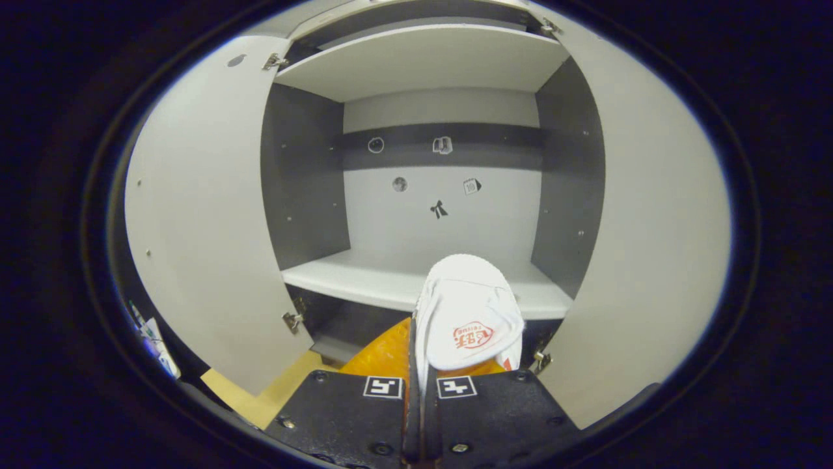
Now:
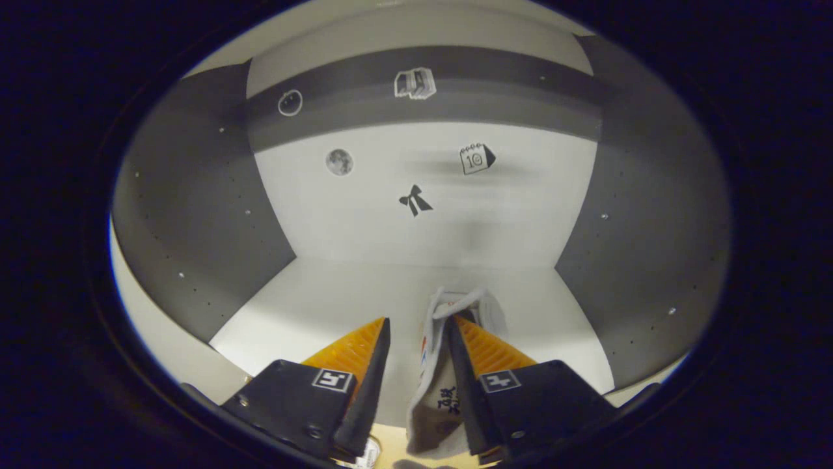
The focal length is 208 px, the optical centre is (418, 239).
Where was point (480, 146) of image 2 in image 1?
[473, 179]
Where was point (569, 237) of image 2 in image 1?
[536, 235]
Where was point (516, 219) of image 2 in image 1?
[496, 221]
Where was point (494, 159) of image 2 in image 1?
[481, 186]
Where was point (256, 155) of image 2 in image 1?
[345, 172]
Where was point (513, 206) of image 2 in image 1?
[494, 213]
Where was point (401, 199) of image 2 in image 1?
[431, 208]
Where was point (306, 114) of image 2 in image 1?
[383, 154]
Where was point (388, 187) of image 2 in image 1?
[424, 201]
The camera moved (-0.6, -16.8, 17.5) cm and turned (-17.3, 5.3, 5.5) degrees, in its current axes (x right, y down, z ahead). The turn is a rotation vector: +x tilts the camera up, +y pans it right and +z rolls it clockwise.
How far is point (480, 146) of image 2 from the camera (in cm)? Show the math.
In image 1: (473, 179)
Lens distortion: too large to triangulate
Depth ≈ 20.5 cm
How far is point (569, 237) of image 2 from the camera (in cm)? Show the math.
In image 1: (536, 235)
Lens distortion: too large to triangulate
Depth ≈ 26.5 cm
